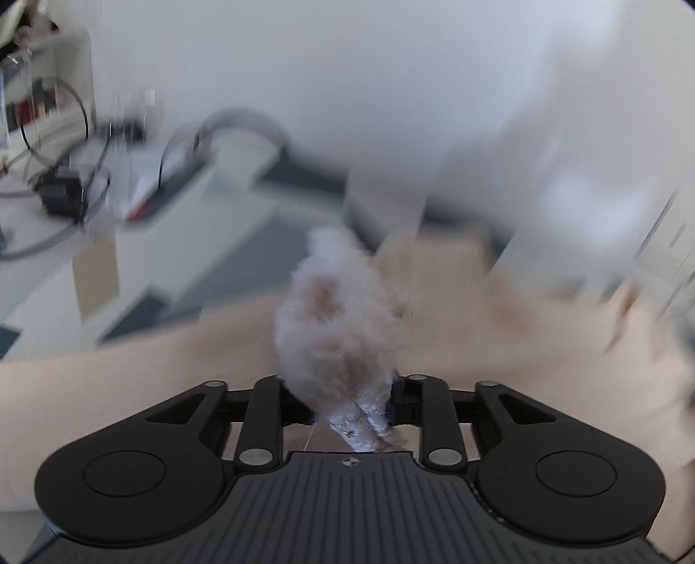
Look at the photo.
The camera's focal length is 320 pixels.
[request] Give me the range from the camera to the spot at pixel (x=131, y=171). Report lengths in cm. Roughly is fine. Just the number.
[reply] 34
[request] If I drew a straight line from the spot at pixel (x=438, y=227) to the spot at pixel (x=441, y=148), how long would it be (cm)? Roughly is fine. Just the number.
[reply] 10
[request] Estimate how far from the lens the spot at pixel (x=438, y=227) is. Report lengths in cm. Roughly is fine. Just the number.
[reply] 37
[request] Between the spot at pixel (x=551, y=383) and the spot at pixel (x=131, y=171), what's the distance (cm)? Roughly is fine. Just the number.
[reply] 54
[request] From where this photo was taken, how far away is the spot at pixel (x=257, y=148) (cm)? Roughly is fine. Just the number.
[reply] 38
